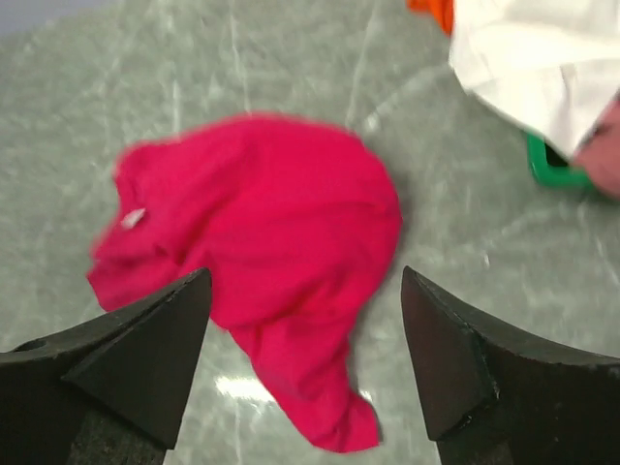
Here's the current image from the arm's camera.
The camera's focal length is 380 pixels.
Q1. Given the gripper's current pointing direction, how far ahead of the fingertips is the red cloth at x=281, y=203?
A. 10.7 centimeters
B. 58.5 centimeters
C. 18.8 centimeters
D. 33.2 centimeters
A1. C. 18.8 centimeters

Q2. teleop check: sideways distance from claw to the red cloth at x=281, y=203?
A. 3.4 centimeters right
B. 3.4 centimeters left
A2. B. 3.4 centimeters left

